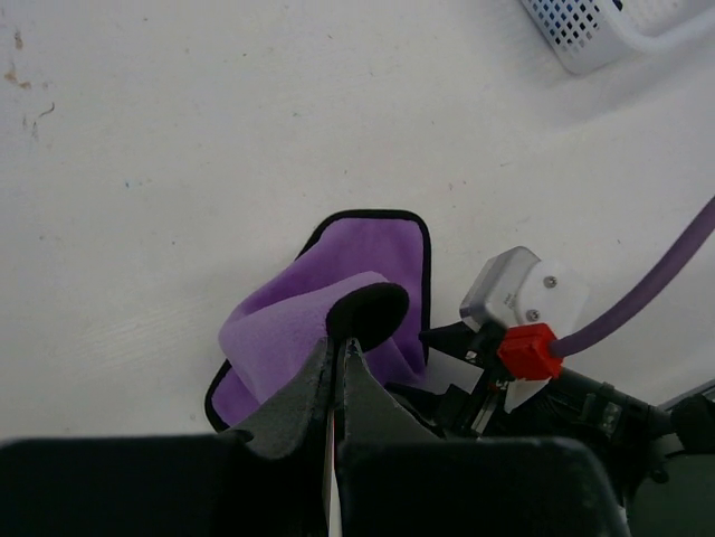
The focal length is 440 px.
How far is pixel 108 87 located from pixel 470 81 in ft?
1.11

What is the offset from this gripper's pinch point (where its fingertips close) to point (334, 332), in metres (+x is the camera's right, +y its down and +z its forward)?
(-0.003, -0.003, 0.007)

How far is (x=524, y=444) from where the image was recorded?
0.03 m

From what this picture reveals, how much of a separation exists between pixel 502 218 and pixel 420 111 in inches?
5.15

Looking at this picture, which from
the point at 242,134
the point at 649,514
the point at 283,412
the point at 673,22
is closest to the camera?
the point at 283,412

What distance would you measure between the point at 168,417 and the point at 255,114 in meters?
0.27

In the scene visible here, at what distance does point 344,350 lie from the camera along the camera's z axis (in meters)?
0.13

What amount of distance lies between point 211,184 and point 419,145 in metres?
0.20

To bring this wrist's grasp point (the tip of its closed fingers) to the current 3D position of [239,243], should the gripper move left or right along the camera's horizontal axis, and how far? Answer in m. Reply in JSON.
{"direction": "left", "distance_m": 0.099}

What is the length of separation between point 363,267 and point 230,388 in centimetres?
15.1

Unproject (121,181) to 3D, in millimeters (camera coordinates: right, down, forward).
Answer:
(-206, -76, 365)

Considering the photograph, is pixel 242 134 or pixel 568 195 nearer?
pixel 242 134

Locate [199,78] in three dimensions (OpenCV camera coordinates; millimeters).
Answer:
(-149, -174, 389)

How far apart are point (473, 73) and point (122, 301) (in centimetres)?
39.1

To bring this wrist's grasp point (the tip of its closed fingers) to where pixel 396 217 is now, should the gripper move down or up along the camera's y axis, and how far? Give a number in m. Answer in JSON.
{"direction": "up", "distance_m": 0.075}

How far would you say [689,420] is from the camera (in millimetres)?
200

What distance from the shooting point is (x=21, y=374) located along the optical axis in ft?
1.09

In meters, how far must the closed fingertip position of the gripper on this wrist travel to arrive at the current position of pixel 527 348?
0.08

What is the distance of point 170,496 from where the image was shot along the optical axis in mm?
31

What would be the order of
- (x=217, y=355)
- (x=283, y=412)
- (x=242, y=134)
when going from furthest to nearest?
(x=242, y=134) > (x=217, y=355) > (x=283, y=412)

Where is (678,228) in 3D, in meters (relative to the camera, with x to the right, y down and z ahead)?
(0.333, -0.046, 0.456)

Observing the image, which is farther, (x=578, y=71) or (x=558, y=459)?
(x=578, y=71)

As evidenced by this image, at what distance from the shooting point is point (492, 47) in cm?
44.7

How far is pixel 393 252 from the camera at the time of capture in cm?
39.7

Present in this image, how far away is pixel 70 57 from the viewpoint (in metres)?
0.37

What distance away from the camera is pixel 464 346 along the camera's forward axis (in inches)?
12.61

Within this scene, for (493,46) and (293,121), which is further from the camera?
(493,46)
